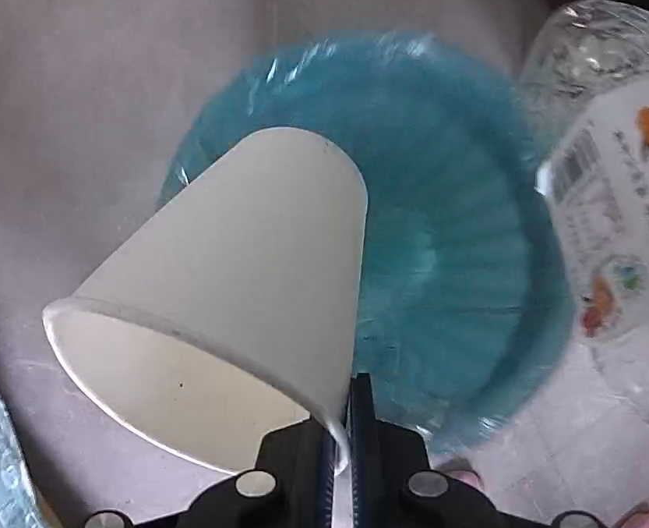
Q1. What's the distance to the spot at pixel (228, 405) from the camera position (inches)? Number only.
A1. 5.7

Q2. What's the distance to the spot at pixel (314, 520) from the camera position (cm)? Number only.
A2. 7.6

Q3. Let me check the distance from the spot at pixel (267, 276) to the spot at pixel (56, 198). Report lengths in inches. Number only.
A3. 22.3

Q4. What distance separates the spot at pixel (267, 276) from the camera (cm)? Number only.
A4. 10.7

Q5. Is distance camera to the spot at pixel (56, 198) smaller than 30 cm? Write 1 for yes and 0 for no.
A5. 0

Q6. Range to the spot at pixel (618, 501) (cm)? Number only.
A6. 56.9

